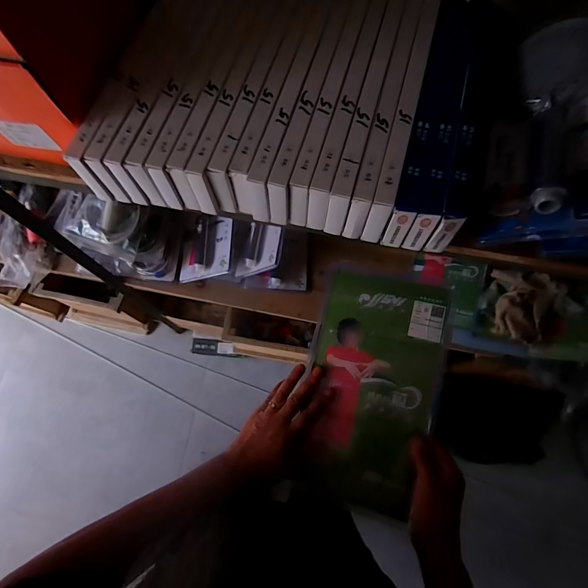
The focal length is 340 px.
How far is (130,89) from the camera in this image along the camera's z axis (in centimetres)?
37.3

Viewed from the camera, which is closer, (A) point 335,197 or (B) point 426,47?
(A) point 335,197

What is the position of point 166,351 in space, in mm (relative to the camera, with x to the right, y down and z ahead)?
(-535, 243, 1401)

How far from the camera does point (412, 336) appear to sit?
0.450 meters

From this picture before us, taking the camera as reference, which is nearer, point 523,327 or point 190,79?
point 190,79

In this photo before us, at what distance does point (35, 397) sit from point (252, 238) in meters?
1.276

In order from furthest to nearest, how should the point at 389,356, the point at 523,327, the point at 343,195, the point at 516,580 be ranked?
the point at 516,580, the point at 523,327, the point at 389,356, the point at 343,195

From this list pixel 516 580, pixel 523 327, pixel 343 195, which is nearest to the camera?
pixel 343 195

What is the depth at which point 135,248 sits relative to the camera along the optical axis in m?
0.778

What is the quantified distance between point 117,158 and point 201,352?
3.600 feet

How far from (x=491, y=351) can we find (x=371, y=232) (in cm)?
65.7

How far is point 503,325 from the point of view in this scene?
2.671ft

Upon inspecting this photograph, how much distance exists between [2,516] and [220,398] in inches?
40.86

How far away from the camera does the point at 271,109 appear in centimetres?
36.6

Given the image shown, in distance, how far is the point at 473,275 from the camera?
0.847m

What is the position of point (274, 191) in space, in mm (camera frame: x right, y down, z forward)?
(-20, -103, 341)

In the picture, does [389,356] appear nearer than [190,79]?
No

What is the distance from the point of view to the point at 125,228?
0.783 m

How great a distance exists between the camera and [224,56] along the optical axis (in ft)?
1.280

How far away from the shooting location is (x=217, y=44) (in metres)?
0.396

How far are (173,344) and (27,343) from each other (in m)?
0.613

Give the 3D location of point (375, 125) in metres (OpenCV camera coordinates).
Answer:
(0.086, -0.178, 0.360)

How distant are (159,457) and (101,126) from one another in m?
1.430
